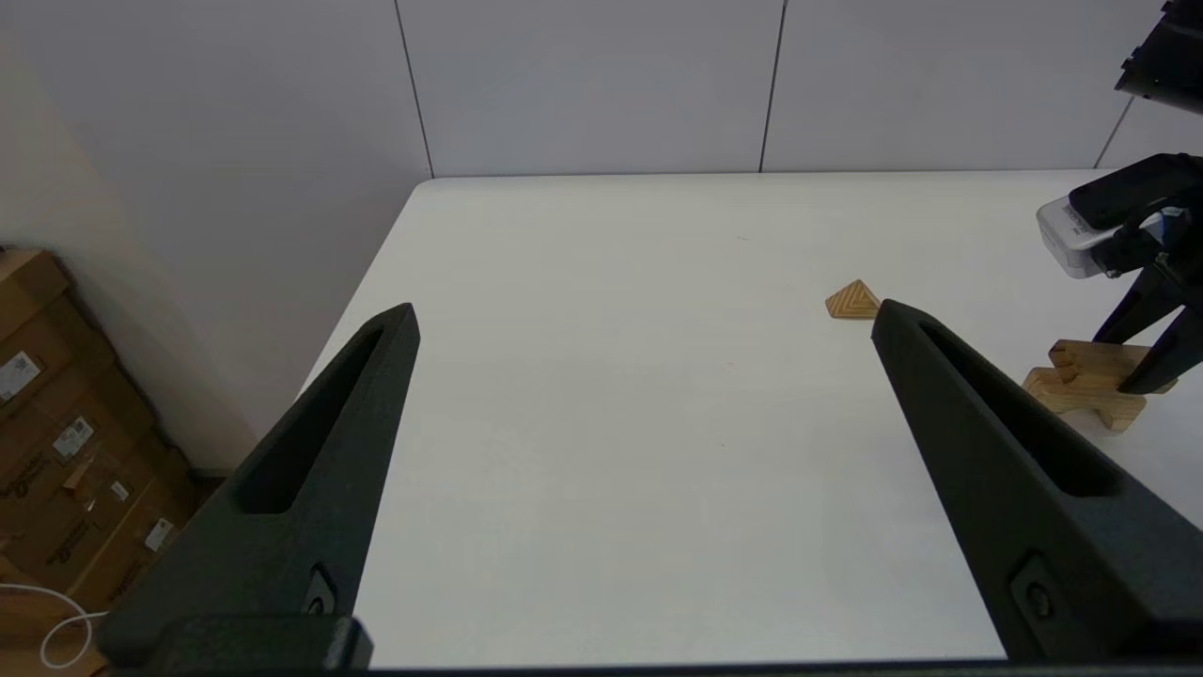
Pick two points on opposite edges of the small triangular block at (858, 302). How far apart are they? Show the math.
True size ≈ 3.9 cm
Endpoints: (834, 318), (873, 293)
Size in the image = √((873 - 834)² + (318 - 293)²) = 46 px
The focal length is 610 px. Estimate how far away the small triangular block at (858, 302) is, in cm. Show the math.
Distance = focal length · true size / size in the image = 610 · 3.9 / 46 = 51.7 cm
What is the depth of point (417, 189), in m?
0.708
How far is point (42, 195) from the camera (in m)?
0.867
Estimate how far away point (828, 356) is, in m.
0.477
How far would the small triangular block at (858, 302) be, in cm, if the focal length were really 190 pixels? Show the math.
Distance = focal length · true size / size in the image = 190 · 3.9 / 46 = 16.1 cm
